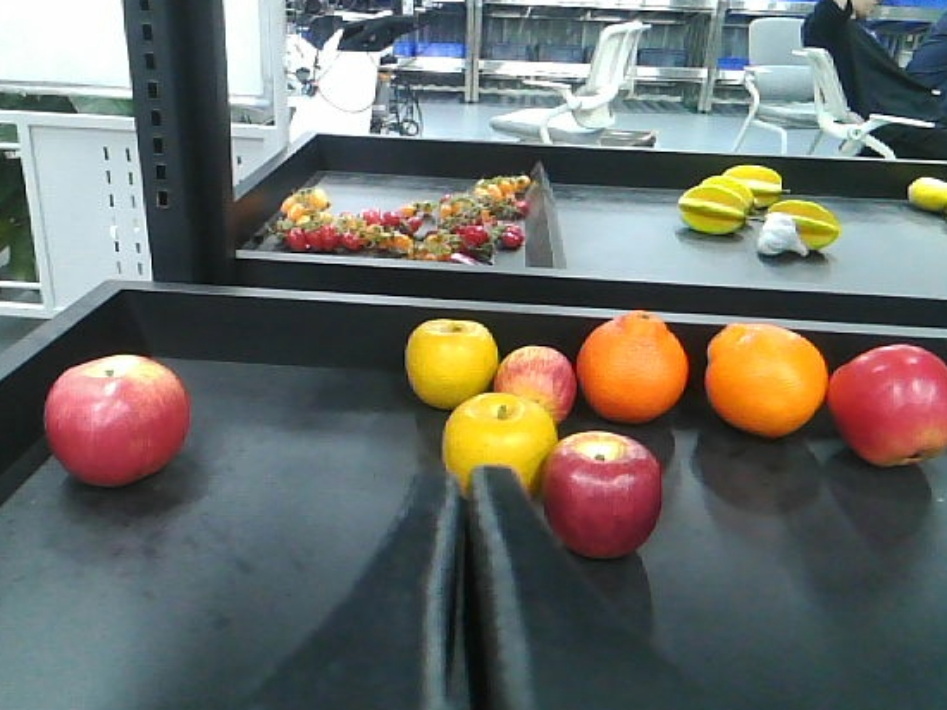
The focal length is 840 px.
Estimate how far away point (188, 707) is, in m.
0.44
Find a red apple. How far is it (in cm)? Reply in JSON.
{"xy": [600, 483], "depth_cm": 53.6}
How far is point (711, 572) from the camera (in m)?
0.56
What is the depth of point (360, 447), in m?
0.68
